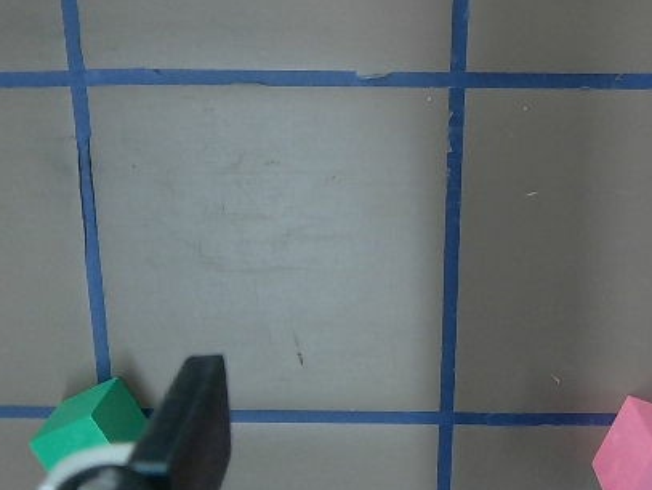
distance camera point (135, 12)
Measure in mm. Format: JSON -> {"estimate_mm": 461}
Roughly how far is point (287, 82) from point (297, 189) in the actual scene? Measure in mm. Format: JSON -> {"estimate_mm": 69}
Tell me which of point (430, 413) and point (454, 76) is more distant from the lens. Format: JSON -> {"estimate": "point (430, 413)"}
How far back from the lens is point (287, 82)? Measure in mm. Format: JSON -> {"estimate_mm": 465}
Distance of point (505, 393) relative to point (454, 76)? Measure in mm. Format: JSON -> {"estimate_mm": 222}
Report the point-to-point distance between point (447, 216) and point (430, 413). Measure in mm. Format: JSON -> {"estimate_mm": 144}
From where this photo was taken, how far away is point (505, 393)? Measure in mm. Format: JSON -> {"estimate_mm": 519}
